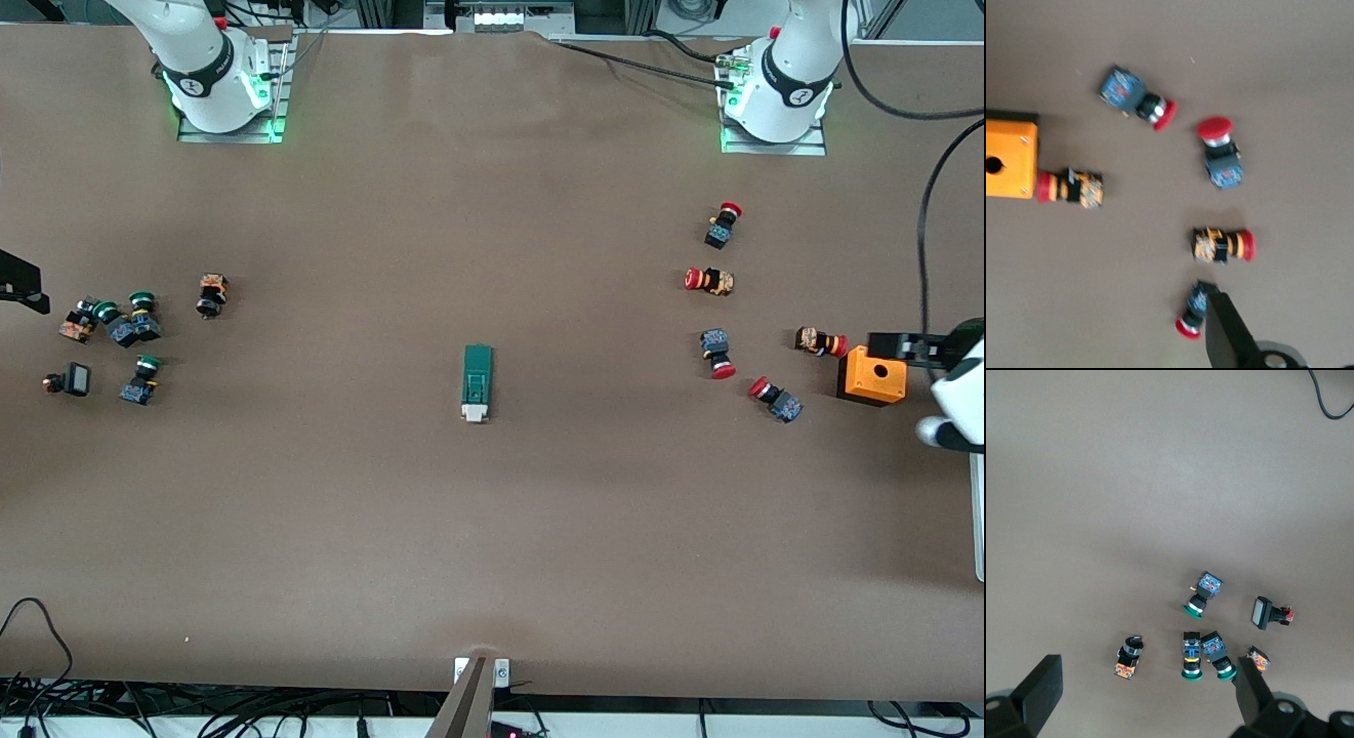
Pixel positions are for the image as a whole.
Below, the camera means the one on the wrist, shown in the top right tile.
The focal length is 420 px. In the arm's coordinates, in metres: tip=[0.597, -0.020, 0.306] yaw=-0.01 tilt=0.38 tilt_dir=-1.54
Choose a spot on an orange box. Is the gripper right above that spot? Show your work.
Orange box: pixel (994, 157)
Going straight down, the gripper lands at: (1094, 69)
Gap right in the picture ≈ -0.103 m
Gap up in the picture ≈ -0.073 m
Picture right, in the arm's axes = (cos(yaw), sin(yaw)) = (cos(-0.01), sin(-0.01)) = (1.000, -0.010)
Picture up, in the arm's axes = (-sin(yaw), cos(yaw)) = (0.010, 1.000)
Move = gap right × picture right + gap up × picture up = -0.103 × (1.000, -0.010) + (-0.073) × (0.010, 1.000) = (-0.104, -0.072) m
Target = tip + move = (0.597, -0.020) + (-0.104, -0.072) = (0.493, -0.092) m
Distance to move = √((-0.104)² + (-0.072)²) = 0.126 m
Lined up (within 0.02 m)? 0.126 ≥ 0.02, so no
